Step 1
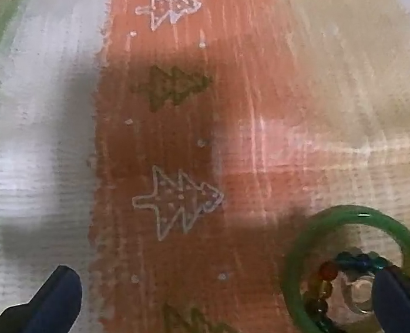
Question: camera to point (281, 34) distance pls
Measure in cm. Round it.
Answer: 21 cm

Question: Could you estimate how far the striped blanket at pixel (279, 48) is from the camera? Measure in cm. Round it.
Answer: 21 cm

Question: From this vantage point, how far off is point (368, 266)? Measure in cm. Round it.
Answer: 16 cm

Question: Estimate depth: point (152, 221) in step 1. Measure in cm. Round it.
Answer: 17 cm

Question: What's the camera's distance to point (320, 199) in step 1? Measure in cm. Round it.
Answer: 17 cm

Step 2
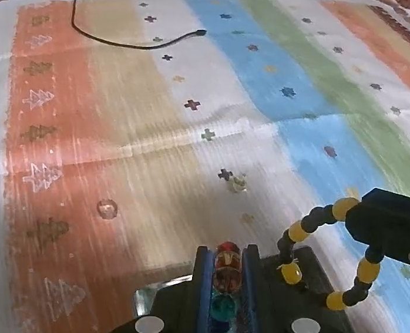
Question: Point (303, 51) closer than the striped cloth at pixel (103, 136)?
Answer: no

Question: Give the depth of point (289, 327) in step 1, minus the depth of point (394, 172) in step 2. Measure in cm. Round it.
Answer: -29 cm

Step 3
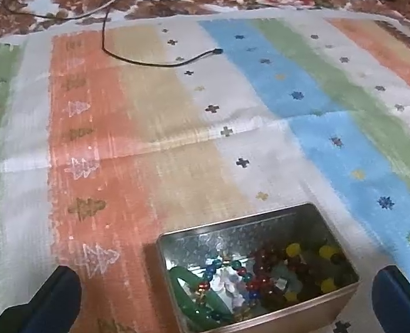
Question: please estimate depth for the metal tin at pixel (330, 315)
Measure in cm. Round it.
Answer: 27 cm

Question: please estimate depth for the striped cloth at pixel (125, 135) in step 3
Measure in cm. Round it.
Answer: 47 cm

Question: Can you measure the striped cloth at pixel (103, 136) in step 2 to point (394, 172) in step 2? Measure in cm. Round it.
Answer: 37 cm

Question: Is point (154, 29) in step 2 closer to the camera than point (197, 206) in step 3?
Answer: no

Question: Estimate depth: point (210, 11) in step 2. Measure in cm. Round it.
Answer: 64 cm

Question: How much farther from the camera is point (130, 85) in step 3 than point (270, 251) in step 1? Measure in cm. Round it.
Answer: 40 cm

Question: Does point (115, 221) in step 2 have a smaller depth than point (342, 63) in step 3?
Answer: yes

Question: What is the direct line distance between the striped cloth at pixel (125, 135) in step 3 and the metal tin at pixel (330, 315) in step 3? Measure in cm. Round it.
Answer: 33 cm

